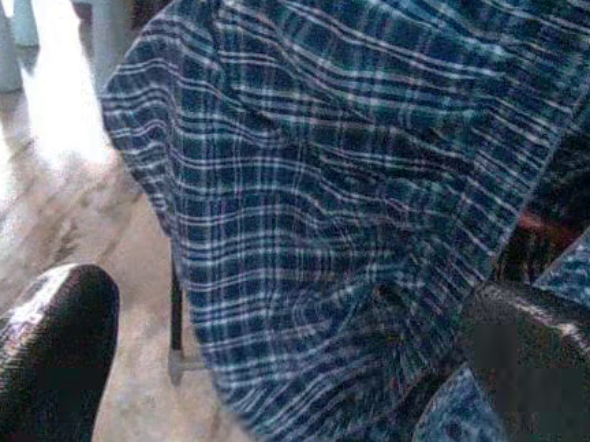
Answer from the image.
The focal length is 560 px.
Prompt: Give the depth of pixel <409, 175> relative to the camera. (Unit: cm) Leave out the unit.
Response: 24.3

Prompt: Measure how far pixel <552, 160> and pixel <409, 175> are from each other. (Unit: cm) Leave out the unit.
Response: 5.7

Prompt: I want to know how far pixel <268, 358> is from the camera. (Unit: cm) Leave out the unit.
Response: 31.1

